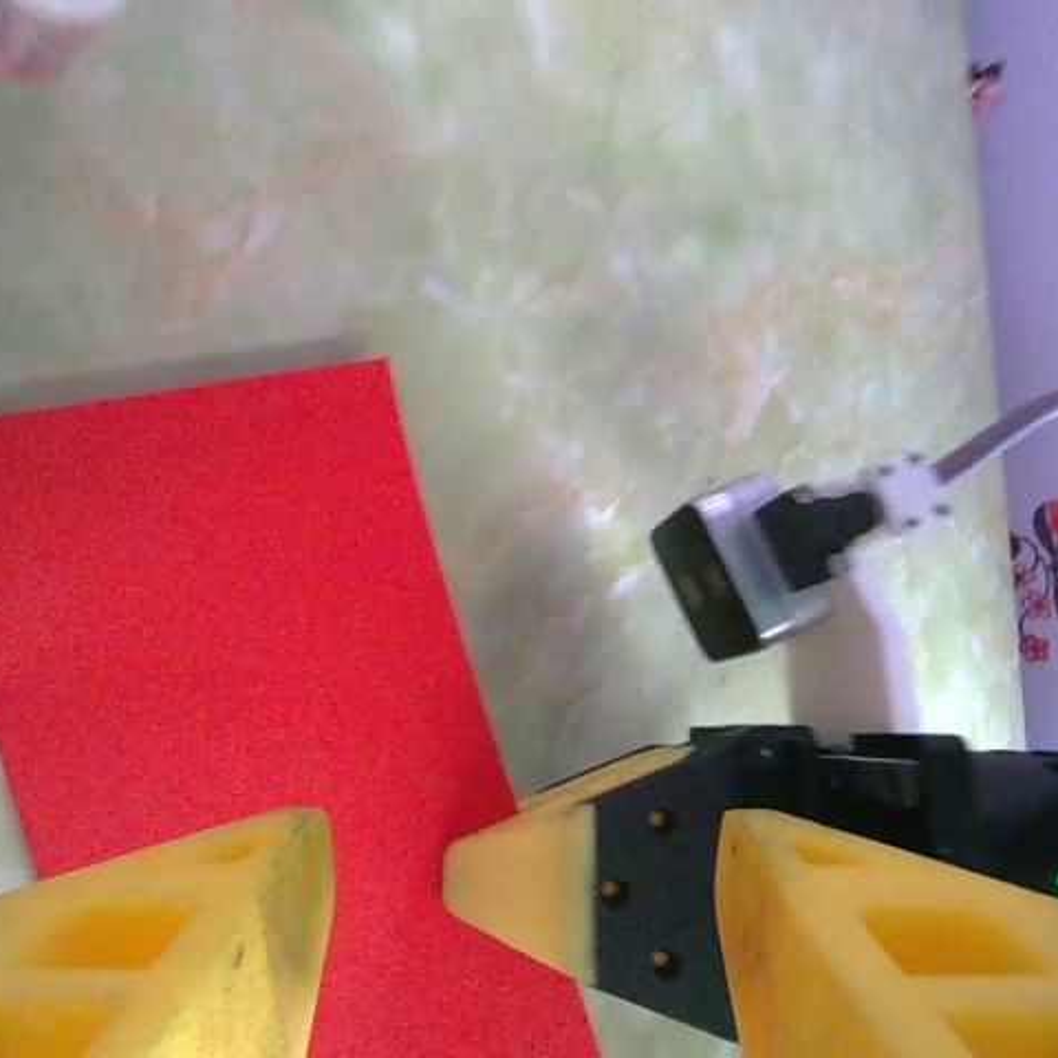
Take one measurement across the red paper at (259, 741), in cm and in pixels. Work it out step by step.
Physical span: about 10.4 cm
Edges: (20, 815), (470, 676)
Span in the image = sqrt((470 - 20)^2 + (815 - 676)^2) = 471 px
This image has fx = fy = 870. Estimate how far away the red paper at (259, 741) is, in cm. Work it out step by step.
Distance from the camera = focal length * physical span / span in the image = 870 * 10.4 / 471 = 19.2 cm
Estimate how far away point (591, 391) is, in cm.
26.7
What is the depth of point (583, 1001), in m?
0.237
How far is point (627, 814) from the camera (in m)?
0.181
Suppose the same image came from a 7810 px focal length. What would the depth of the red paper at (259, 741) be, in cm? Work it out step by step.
Distance from the camera = focal length * physical span / span in the image = 7810 * 10.4 / 471 = 172.5 cm
